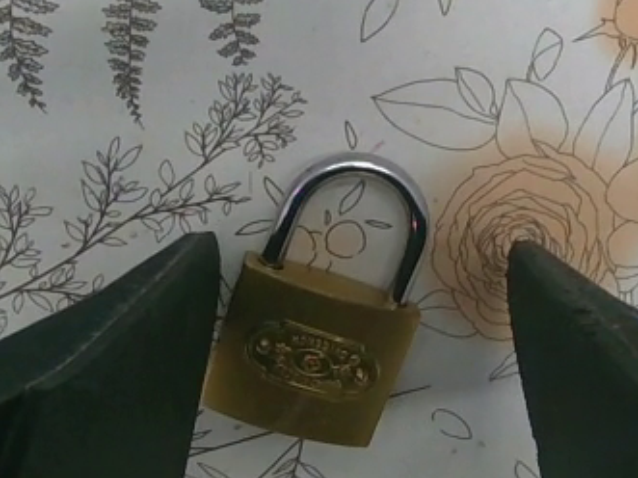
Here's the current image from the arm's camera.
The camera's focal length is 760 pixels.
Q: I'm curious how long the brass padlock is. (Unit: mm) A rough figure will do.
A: 59
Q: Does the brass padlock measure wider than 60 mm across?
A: No
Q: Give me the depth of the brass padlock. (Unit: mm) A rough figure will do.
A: 148
